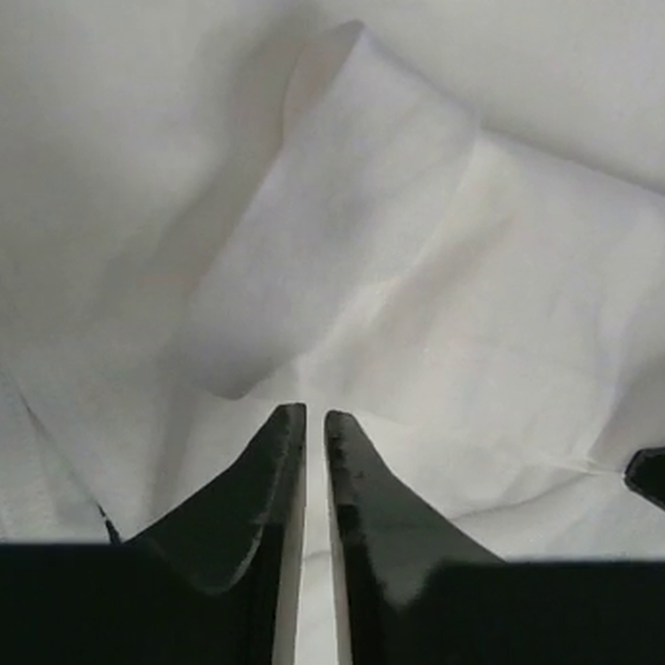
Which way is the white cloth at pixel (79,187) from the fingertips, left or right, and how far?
3.9 cm left
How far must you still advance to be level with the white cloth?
around 1.6 cm
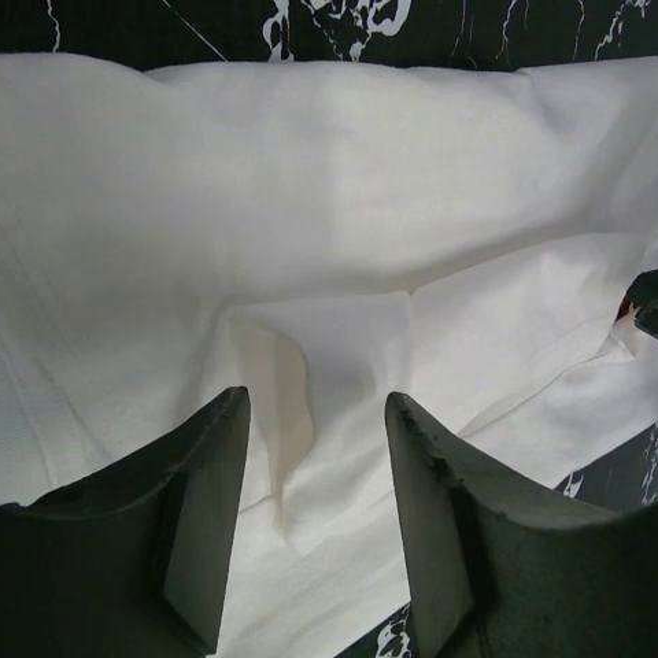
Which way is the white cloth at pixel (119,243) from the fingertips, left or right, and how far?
4.6 cm left
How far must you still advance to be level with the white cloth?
around 1.5 cm
